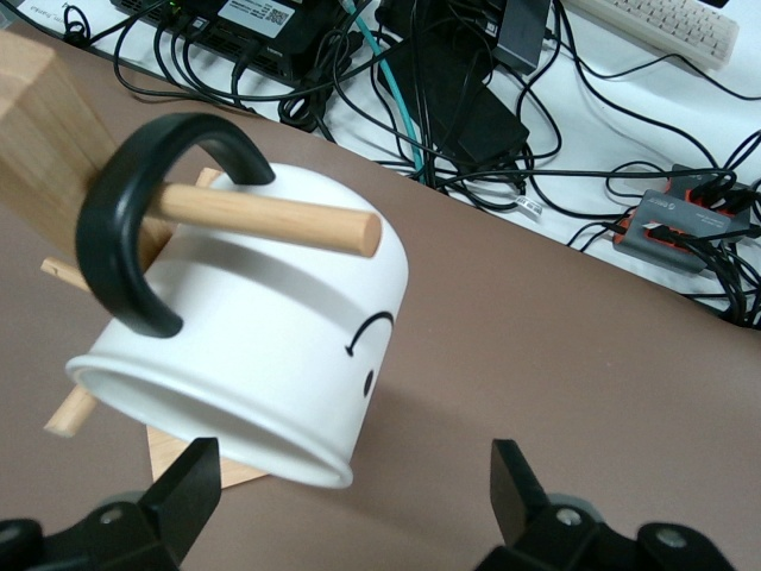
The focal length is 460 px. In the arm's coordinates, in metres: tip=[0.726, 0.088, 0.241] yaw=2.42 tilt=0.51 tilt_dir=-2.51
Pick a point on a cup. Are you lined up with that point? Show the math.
Cup: at (274, 334)
Going straight down, the gripper lands at: (355, 464)
Error right in the picture: about -0.026 m
Error up in the picture: about 0.031 m
Picture right, in the arm's axes = (cos(yaw), sin(yaw)) = (cos(2.42), sin(2.42)) = (-0.751, 0.661)
Picture up, in the arm's axes = (-sin(yaw), cos(yaw)) = (-0.661, -0.751)
Move = error right * picture right + error up * picture up = -0.026 * (-0.751, 0.661) + 0.031 * (-0.661, -0.751) = (-0.001, -0.040) m
New position = tip + move = (0.726, 0.088) + (-0.001, -0.040) = (0.725, 0.048) m
Length of the move = sqrt((-0.001)^2 + (-0.040)^2) = 0.040 m
Lined up (within 0.02 m)? 0.040 >= 0.02, so no
